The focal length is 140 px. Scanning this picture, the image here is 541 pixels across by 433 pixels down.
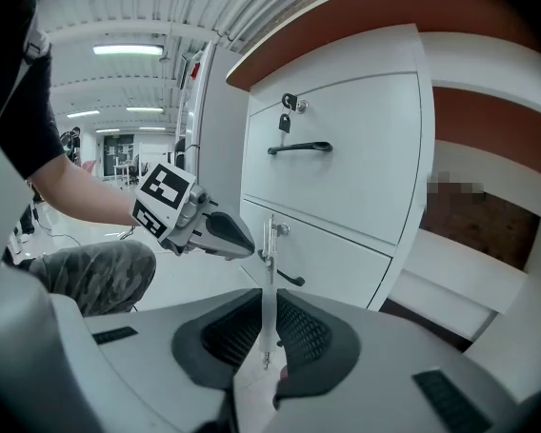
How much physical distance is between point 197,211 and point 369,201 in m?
0.232

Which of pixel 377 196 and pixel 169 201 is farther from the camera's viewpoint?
pixel 169 201

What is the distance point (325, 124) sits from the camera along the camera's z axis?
0.528 feet

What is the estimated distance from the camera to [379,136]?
11.5cm

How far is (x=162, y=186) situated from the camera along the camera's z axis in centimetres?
16.4

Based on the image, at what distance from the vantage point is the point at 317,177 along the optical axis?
181mm

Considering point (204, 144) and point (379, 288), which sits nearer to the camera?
point (379, 288)

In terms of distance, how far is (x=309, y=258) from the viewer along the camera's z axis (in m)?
0.204

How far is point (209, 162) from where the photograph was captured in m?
0.975

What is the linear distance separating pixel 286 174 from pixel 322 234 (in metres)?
0.109

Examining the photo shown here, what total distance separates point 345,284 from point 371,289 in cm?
3.4

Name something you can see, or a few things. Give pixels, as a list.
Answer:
- thin silver rod [267,258]

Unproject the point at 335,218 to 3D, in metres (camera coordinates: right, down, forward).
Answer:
(0.079, 0.002, 0.166)

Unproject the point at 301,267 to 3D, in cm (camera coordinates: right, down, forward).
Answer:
(4.9, 8.1, 21.7)

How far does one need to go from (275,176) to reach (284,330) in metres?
0.218

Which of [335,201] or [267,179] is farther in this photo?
[267,179]

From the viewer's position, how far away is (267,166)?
26.0 centimetres

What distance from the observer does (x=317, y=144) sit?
0.525 feet
